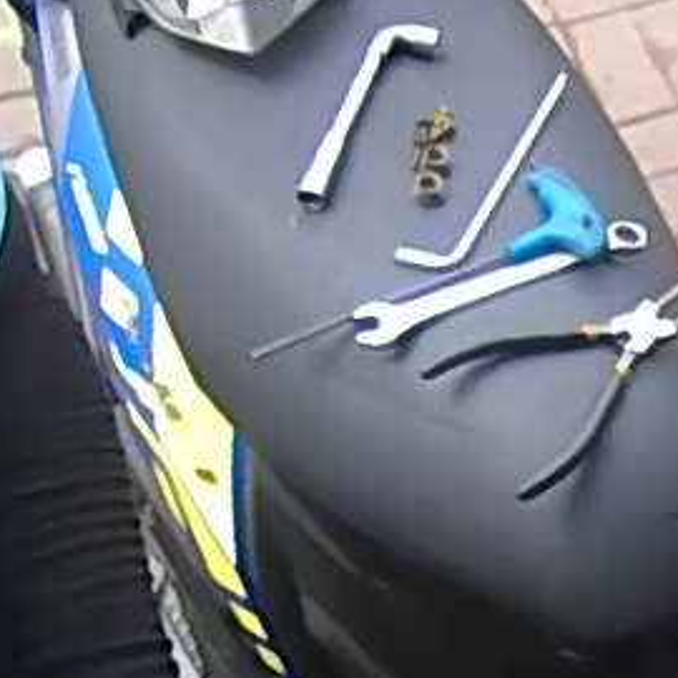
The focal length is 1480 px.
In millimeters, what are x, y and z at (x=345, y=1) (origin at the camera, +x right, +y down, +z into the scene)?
(4, -223, 966)

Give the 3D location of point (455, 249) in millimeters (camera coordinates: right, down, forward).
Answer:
(67, -51, 842)

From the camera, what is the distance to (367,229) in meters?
0.862

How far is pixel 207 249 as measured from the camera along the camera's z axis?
918 millimetres

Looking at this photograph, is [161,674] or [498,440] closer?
[161,674]

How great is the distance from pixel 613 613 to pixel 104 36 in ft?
1.678

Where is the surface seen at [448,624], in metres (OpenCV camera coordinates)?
(0.068, 0.176, 0.926)

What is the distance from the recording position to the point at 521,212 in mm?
853

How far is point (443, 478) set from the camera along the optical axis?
802mm

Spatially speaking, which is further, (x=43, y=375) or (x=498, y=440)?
(x=498, y=440)

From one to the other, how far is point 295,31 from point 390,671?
16.68 inches

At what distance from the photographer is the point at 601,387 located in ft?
2.540

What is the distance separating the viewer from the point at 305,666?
1.002 metres

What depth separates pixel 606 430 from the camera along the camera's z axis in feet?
2.494

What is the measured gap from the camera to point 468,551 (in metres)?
0.802

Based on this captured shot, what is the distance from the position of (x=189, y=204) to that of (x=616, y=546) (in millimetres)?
351

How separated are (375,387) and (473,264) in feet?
0.292

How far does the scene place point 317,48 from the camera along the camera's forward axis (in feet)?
3.126

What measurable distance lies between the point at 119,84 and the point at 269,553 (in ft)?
1.064

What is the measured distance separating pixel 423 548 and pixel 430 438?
2.51 inches
